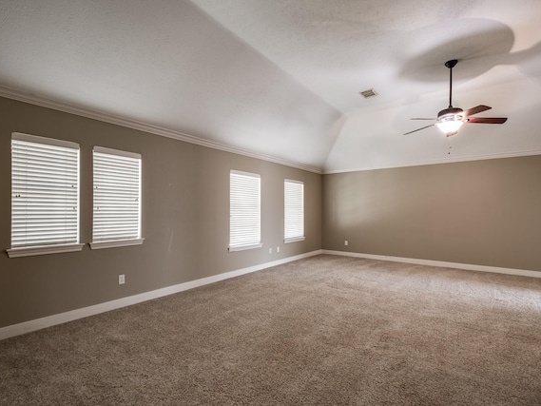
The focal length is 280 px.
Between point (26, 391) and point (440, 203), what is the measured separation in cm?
755

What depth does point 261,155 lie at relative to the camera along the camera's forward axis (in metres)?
6.33

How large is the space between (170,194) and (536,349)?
16.4 feet

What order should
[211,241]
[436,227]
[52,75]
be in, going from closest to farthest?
[52,75] → [211,241] → [436,227]

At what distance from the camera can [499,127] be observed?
17.6 ft

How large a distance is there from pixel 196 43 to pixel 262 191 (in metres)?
3.57

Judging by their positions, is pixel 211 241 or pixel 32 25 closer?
pixel 32 25

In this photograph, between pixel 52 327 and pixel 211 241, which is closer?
pixel 52 327

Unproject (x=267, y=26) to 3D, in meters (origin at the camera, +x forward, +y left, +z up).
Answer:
(3.13, 0.03, 2.00)

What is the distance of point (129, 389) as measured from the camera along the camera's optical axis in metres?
2.18

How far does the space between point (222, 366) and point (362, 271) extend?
171 inches

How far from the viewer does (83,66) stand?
3.20 metres

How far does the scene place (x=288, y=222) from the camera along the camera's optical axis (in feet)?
23.9

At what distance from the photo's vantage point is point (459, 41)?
3.29m

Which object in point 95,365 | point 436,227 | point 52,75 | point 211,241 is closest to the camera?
point 95,365

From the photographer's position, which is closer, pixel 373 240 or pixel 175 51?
pixel 175 51

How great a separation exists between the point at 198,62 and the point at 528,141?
21.1 ft

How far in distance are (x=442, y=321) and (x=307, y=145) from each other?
4.64 m

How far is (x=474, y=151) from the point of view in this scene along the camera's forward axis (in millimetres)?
6013

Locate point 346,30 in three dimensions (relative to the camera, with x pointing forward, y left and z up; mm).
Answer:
(3132, -875, 1967)

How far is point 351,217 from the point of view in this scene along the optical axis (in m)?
7.96

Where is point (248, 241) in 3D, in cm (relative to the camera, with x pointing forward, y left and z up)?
(609, 47, -85)

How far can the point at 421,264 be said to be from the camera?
266 inches
